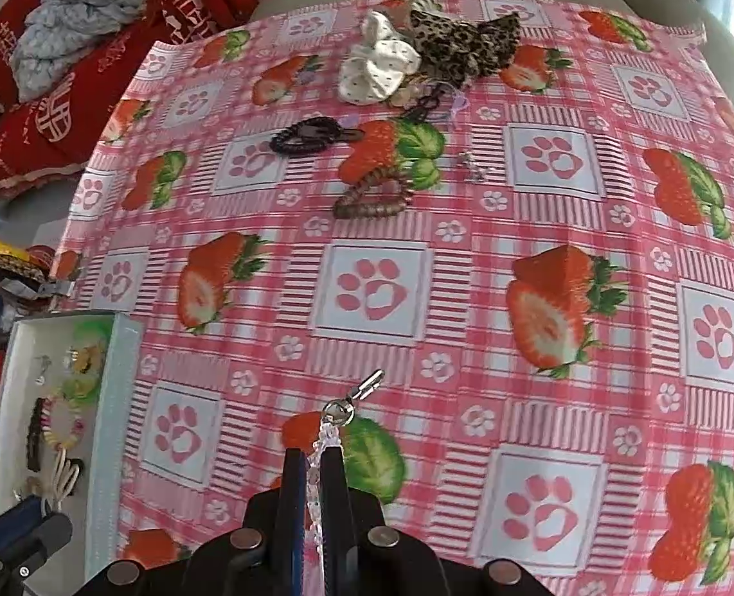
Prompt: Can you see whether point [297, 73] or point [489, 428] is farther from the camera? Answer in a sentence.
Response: Point [297, 73], it's more distant.

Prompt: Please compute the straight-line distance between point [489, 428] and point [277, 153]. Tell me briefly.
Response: Straight line: 27.7 cm.

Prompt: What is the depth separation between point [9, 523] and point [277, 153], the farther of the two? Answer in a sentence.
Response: The gap is 21.9 cm.

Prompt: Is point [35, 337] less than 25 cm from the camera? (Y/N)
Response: N

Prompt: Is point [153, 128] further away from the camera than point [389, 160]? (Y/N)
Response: Y

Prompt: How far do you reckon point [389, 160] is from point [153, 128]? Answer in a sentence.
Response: That's roughly 32.4 cm.

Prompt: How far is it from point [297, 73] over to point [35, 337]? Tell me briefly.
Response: About 42.2 cm, straight-line.

